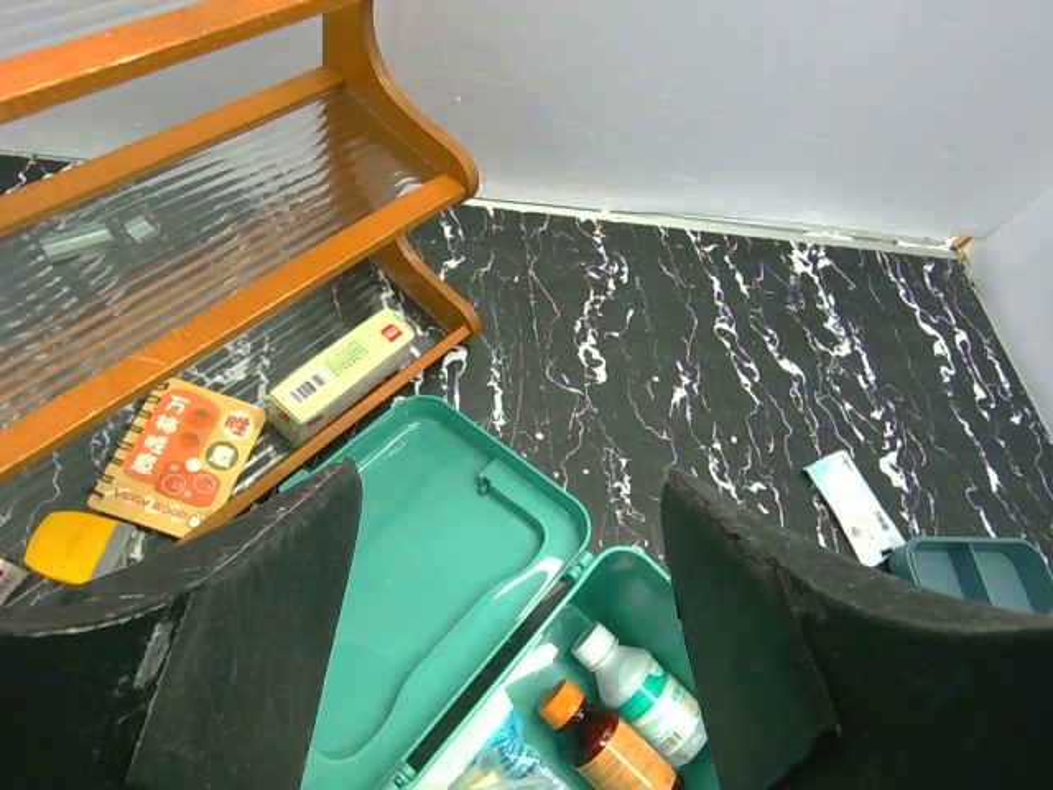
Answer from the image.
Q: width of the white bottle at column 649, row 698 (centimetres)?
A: about 4cm
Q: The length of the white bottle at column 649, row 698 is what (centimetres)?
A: about 10cm
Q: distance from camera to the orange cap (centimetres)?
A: about 41cm
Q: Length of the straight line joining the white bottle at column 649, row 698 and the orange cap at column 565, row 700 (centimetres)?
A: about 6cm
